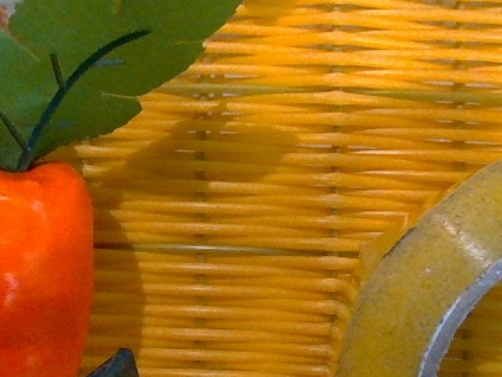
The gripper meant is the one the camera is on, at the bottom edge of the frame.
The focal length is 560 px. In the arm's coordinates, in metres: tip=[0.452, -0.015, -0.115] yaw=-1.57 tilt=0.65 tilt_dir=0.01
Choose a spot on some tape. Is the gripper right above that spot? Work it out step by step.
Tape: at (397, 333)
Where the gripper would land: (353, 373)
Offset right in the picture: about 0.007 m
Offset up in the picture: about 0.007 m
Picture right, in the arm's axes = (cos(yaw), sin(yaw)) = (cos(-1.57), sin(-1.57)) = (0.001, -1.000)
Picture up, in the arm's axes = (-sin(yaw), cos(yaw)) = (1.000, 0.001)
Move = offset right * picture right + offset up * picture up = 0.007 * (0.001, -1.000) + 0.007 * (1.000, 0.001) = (0.007, -0.007) m
Goal = tip + move = (0.452, -0.015) + (0.007, -0.007) = (0.459, -0.022) m
Distance to move = sqrt(0.007^2 + (-0.007)^2) = 0.010 m
Lined up (within 0.02 m)? 0.010 < 0.02, so yes
